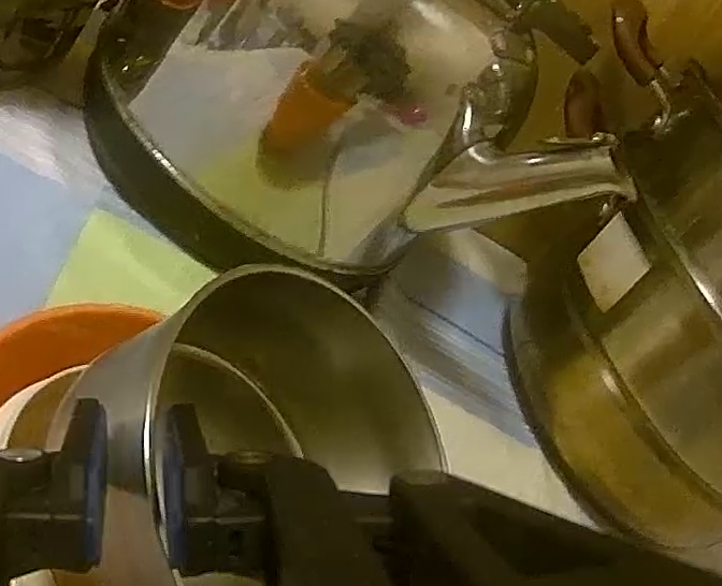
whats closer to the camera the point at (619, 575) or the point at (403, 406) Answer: The point at (619, 575)
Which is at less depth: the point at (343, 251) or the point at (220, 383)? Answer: The point at (220, 383)
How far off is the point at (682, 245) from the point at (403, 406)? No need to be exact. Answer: 275 millimeters
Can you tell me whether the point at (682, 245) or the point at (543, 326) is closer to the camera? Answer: The point at (682, 245)
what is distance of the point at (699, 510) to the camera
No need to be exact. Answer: 472 millimeters
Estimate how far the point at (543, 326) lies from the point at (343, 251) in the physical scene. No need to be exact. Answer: 160 millimeters
